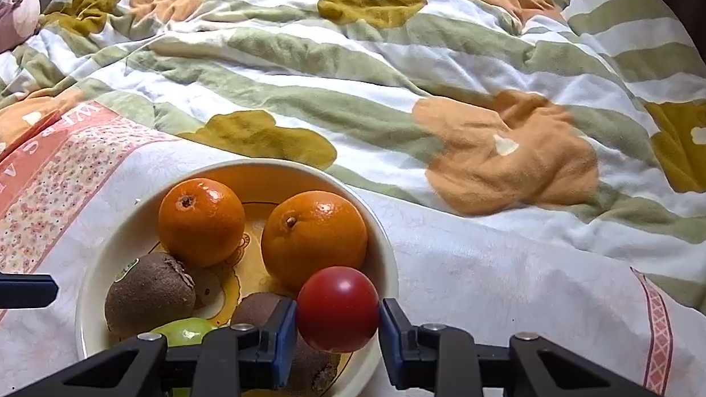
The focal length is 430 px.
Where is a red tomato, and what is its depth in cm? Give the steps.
Position in the image: (339, 303)
Edge pixels: (337, 266), (337, 352)
Span in pixels = 352 - 266 = 86 px
True span ≈ 2.9 cm
Depth = focal length × true span / span in pixels = 430 × 2.9 / 86 = 14.5 cm
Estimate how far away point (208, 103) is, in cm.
73.3
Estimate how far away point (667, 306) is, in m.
0.221
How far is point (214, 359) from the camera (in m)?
0.084
